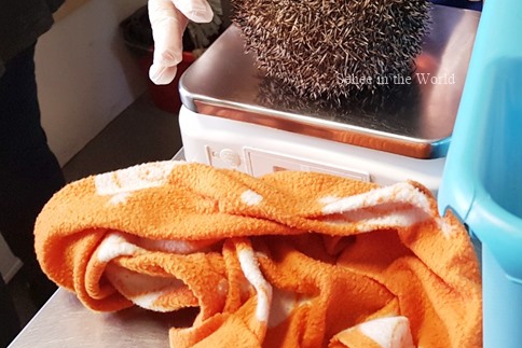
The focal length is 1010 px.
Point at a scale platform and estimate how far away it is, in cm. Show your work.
Pixel: (328, 129)
Edge pixels: (181, 125), (457, 103)
Size in pixels = sqrt((457 - 181)^2 + (125 - 103)^2) = 277 px
True size ≈ 23.4 cm
Depth = focal length * true size / size in pixels = 1010 * 23.4 / 277 = 85.3 cm
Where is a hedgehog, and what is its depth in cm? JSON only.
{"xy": [332, 3], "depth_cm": 79.5}
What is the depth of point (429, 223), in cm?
76.3
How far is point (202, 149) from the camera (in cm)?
87.7
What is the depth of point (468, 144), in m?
0.618
